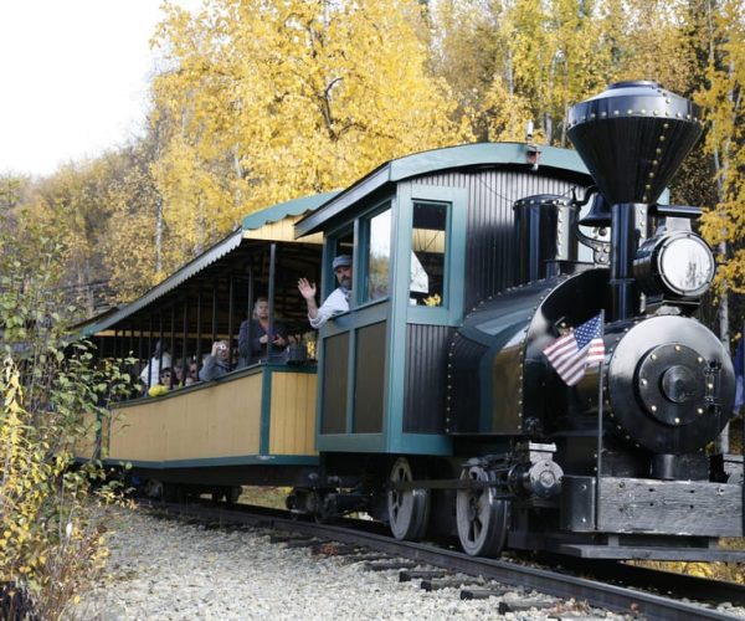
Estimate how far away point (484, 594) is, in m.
6.562
